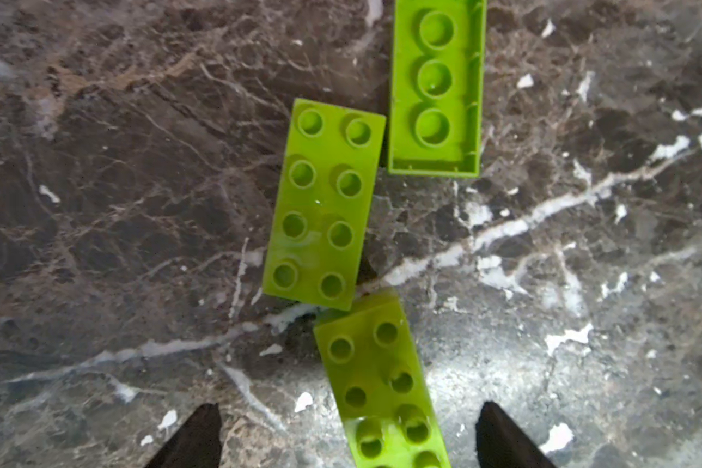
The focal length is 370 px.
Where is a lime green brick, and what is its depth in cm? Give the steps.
Location: (383, 402)
Edge pixels: (339, 415), (427, 387)
Size in pixels = √((427 − 339)² + (415 − 387)²) = 92 px
Real size ≈ 3.2 cm
Distance = focal length × real size / size in pixels = 370 × 3.2 / 92 = 12.9 cm
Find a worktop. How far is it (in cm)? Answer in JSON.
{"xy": [58, 192], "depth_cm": 14.5}
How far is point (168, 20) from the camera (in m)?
0.14
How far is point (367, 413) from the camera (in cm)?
12.6
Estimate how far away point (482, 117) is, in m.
0.14
